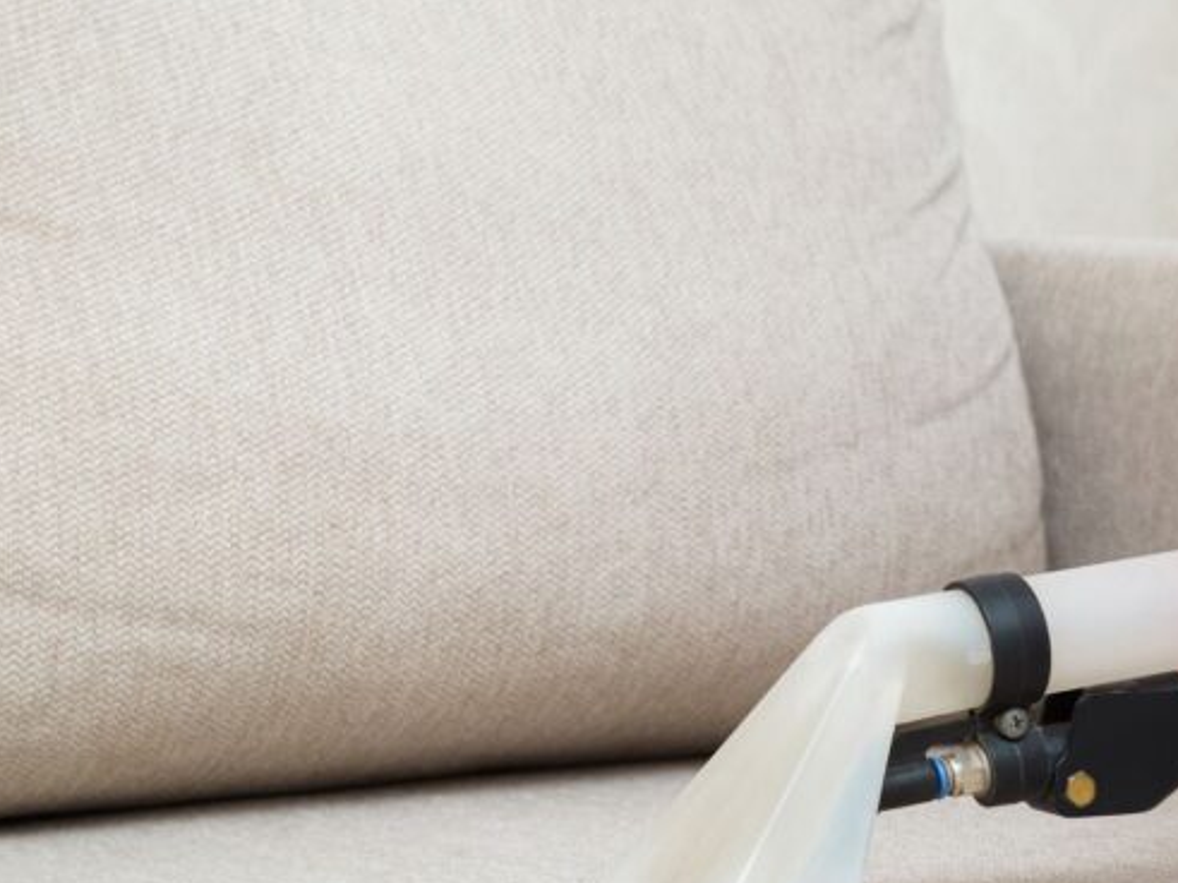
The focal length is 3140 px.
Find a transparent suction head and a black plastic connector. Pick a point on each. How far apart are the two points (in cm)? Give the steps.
Transparent suction head: pixel (795, 797), depth: about 101.2 cm
Black plastic connector: pixel (1011, 639), depth: about 105.2 cm
Offset across the image: about 8.8 cm
Depth offset = 105.2 - 101.2 = 4.0 cm
Distance = sqrt(offset across the image^2 + depth offset^2) = sqrt(8.8^2 + 4.0^2) = 9.7 cm
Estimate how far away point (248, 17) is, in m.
1.220
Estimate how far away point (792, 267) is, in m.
1.326
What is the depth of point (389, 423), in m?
1.196
